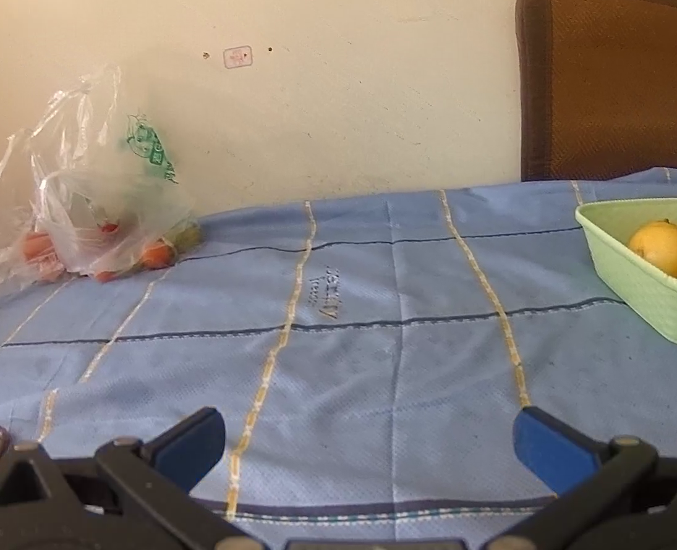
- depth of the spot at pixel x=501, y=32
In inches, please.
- Close to 18.0 inches.
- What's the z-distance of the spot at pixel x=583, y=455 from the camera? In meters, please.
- I'd say 0.089 meters.
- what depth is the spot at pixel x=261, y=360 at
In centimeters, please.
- About 30.8 centimeters from the camera.
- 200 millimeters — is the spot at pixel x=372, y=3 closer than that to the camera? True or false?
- False.
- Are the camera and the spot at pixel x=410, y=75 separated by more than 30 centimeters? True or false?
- True.
